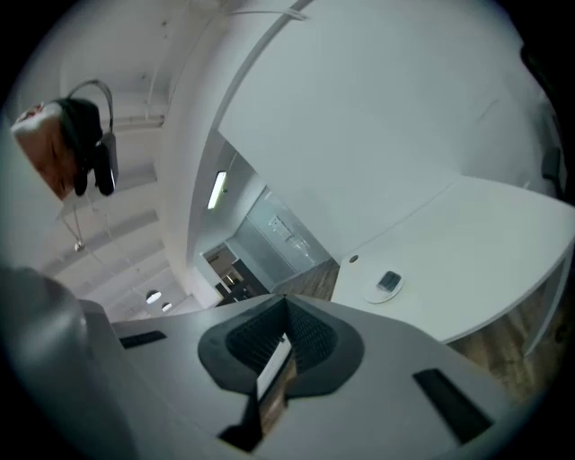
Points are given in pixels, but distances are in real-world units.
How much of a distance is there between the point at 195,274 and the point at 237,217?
241.6cm

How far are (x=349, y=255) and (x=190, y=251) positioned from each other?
3.135 m

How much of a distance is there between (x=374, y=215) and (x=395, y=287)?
445 mm

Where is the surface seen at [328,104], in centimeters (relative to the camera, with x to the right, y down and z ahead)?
(22.0, -64.5, 54.3)

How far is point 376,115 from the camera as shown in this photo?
0.464m

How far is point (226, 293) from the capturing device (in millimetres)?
2742

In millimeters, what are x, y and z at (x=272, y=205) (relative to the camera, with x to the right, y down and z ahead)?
(-359, -605, 3522)

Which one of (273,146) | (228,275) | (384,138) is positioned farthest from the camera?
(228,275)

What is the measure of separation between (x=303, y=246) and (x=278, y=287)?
196.4 cm

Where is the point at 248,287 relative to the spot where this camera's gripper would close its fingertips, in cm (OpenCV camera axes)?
(-50.3, 75.4, 159.6)

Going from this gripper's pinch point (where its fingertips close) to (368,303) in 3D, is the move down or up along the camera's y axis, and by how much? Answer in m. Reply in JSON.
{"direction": "down", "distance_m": 0.201}

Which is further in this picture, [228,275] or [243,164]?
[228,275]

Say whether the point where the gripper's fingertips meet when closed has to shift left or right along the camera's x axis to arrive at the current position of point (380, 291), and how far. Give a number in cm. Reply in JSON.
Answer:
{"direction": "right", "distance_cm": 32.6}

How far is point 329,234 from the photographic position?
2.816 feet

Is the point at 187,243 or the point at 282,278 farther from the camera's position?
the point at 282,278

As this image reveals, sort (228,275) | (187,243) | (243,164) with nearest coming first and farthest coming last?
(187,243), (243,164), (228,275)

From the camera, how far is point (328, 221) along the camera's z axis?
2.697ft

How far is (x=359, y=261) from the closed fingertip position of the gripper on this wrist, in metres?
0.680

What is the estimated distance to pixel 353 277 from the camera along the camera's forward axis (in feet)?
1.910

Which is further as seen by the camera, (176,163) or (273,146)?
(176,163)

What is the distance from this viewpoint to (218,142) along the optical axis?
1090mm

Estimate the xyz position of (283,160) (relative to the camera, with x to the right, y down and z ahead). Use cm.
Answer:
(-1.8, -42.7, 79.8)

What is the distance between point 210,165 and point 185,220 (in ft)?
3.538

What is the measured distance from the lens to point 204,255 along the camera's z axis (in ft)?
13.594

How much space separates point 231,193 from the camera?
386.6 centimetres

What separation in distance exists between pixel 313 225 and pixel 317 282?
2226mm

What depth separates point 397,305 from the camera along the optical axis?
11.37 inches
